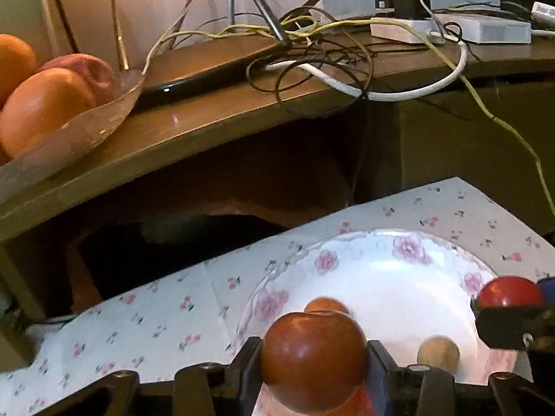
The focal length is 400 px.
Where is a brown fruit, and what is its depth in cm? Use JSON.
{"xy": [312, 355], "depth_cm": 12.4}
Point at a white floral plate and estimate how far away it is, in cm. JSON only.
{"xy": [406, 286], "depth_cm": 29.1}
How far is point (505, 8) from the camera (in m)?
0.65
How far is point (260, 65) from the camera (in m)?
0.38
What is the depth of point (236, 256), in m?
0.36
